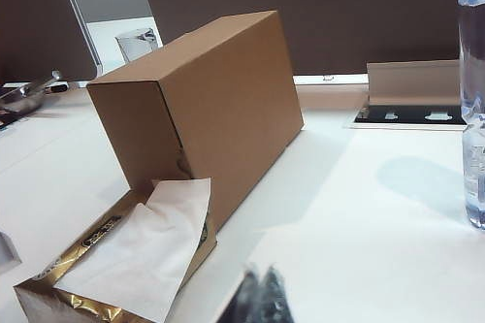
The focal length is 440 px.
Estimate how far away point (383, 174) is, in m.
0.50
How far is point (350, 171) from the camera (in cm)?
52.0
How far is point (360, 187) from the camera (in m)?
0.49
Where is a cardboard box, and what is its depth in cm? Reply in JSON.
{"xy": [198, 103], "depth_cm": 42.2}
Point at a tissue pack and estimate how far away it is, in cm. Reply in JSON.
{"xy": [116, 272], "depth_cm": 34.7}
